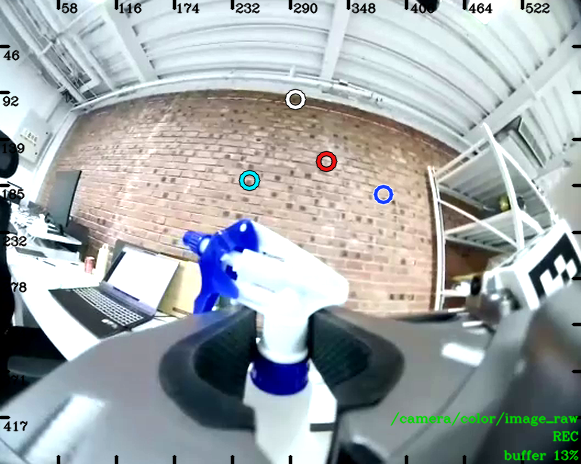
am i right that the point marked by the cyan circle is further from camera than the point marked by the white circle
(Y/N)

N

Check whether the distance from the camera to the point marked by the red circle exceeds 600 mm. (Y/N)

Y

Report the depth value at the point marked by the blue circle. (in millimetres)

1077

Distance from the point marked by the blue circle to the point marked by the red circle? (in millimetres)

453

